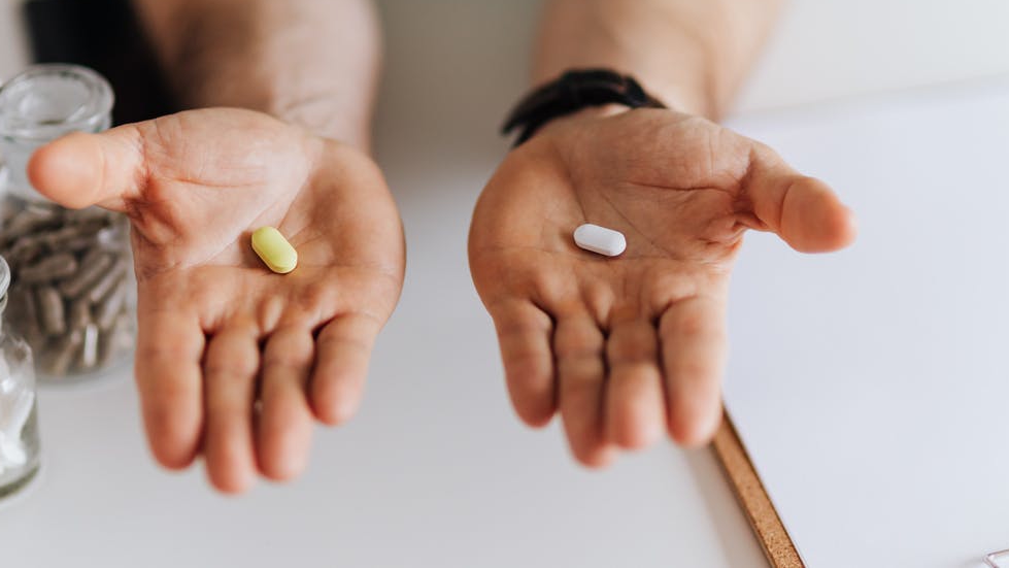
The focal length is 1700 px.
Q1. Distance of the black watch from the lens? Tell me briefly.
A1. Somewhere near 657 mm.

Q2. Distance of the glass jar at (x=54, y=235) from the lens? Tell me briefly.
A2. Somewhere near 595 mm.

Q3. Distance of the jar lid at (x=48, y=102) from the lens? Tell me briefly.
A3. Somewhere near 595 mm.

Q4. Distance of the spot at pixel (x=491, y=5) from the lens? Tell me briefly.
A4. Somewhere near 817 mm.

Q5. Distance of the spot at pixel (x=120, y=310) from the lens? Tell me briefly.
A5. Somewhere near 611 mm.

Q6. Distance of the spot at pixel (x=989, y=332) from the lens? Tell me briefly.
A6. Somewhere near 633 mm.

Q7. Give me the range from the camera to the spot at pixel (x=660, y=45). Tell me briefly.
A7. Estimated at 720 mm.

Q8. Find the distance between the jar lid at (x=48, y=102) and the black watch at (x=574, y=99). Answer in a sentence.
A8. The distance is about 200 mm.

